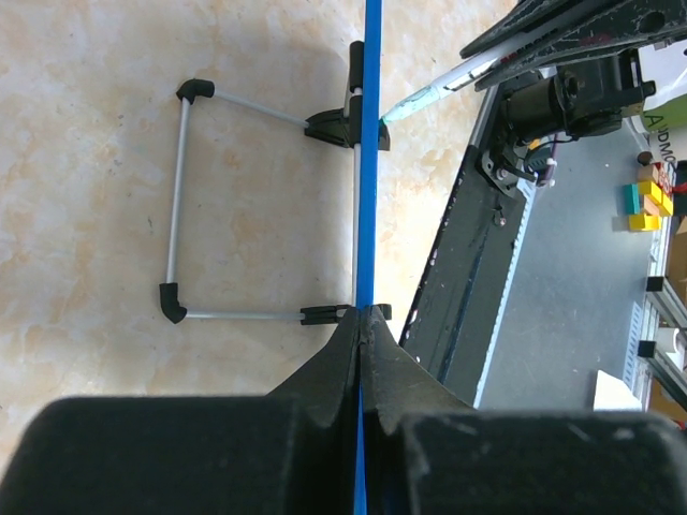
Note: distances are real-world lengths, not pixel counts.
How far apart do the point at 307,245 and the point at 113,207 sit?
0.453 feet

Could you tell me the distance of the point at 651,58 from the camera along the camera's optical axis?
42.5 cm

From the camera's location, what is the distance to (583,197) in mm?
665

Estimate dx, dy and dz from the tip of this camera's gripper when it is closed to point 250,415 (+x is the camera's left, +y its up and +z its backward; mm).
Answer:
(13, 8, 116)

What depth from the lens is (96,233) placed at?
10.64 inches

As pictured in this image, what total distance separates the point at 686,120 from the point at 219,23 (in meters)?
0.844

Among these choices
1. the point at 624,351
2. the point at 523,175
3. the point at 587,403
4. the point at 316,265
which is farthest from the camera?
the point at 624,351

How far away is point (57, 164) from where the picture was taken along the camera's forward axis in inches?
10.25

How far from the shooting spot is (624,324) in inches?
28.58

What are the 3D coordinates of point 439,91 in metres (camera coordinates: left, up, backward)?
(-0.046, 0.079, -0.220)

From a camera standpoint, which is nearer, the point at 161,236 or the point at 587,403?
the point at 161,236

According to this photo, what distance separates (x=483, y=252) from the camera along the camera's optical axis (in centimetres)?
49.9

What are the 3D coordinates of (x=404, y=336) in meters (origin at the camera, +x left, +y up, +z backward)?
(-0.055, -0.072, -0.420)

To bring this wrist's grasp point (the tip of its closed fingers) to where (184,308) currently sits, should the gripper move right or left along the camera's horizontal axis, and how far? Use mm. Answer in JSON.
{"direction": "left", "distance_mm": 106}

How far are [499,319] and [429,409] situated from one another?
18.33 inches

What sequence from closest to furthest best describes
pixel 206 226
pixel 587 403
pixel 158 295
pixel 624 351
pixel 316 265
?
1. pixel 158 295
2. pixel 206 226
3. pixel 316 265
4. pixel 587 403
5. pixel 624 351

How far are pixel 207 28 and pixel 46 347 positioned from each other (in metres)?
0.226

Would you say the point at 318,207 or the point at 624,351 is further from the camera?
the point at 624,351

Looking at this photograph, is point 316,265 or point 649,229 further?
point 649,229

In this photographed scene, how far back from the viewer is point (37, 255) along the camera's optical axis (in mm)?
252

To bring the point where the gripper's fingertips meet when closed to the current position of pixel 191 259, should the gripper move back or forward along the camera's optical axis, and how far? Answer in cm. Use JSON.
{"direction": "forward", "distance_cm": 15.4}

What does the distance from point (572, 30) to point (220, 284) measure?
0.807 feet

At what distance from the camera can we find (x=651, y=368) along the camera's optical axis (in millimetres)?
767

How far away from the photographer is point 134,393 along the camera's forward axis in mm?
277

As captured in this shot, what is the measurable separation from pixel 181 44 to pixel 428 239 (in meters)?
0.267

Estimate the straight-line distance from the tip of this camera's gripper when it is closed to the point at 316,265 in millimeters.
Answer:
217

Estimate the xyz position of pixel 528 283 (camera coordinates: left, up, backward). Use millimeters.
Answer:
(-225, -32, -554)
